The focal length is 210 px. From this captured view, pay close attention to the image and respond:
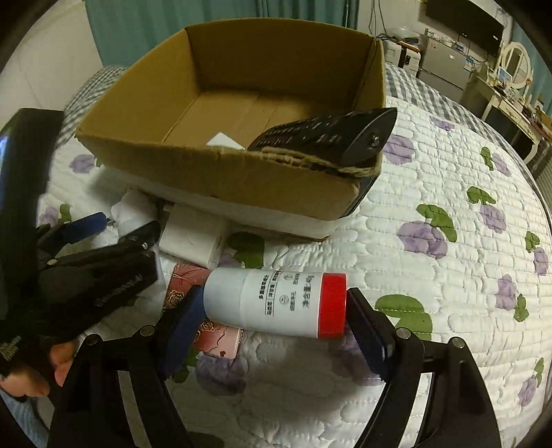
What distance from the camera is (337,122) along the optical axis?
86 mm

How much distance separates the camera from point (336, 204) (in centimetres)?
9.6

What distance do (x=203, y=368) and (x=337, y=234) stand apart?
14.4 cm

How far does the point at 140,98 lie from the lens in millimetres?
153

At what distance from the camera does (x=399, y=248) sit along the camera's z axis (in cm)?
14.4

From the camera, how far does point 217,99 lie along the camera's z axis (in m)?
0.233

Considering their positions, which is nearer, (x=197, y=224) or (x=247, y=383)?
(x=247, y=383)

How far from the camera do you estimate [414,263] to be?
0.133 meters

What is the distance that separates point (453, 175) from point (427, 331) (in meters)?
0.188

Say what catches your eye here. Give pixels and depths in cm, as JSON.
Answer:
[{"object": "quilt", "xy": [449, 179], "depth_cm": 17.4}, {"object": "pink rose-patterned case", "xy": [214, 331], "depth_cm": 14.0}, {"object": "red cap", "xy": [332, 305], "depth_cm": 9.2}, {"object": "white rectangular block", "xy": [193, 238], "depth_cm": 16.3}, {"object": "black remote", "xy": [328, 138], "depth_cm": 8.1}]

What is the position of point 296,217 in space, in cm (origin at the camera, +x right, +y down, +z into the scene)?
(1.2, -0.8, 12.5)

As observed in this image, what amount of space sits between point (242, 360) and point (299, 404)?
0.050m

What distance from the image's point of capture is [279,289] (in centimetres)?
10.1

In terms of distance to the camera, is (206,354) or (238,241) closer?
(206,354)

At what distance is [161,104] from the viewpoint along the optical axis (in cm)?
18.7

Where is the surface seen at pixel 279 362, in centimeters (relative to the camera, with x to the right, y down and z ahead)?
(0.2, 8.0, 11.3)

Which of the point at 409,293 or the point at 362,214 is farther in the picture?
the point at 362,214

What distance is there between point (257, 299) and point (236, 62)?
260 millimetres
